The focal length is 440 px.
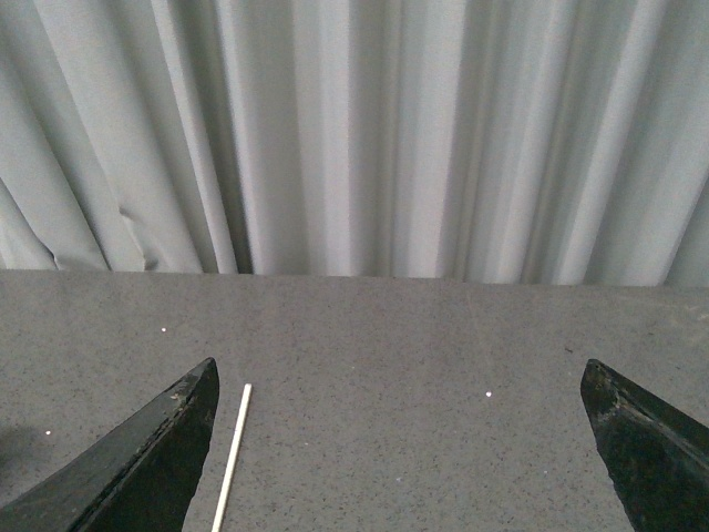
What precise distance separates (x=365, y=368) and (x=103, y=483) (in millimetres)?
461

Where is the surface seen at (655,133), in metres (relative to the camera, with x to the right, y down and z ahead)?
(0.410, -0.188, 0.597)

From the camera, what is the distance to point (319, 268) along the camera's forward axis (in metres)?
0.751

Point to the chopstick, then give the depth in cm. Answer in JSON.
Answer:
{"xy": [230, 461], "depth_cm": 40.6}

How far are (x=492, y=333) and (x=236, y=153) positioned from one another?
430 mm

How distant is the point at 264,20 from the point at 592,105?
438 mm

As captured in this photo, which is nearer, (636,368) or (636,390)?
(636,390)

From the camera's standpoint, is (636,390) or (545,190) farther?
(545,190)

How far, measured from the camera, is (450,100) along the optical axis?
1.849ft

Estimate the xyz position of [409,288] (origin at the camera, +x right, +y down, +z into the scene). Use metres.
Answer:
(0.082, 0.026, 0.666)

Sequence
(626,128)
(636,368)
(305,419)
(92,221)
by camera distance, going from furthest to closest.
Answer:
(92,221) → (626,128) → (636,368) → (305,419)

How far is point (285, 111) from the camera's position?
608 mm

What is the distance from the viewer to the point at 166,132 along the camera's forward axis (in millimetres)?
604

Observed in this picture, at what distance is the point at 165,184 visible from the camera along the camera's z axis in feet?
2.072

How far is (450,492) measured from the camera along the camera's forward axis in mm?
380

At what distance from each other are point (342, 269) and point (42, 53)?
0.496 metres

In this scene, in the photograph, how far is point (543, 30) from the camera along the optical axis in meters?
0.514

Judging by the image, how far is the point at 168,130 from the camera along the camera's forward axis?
0.603 m
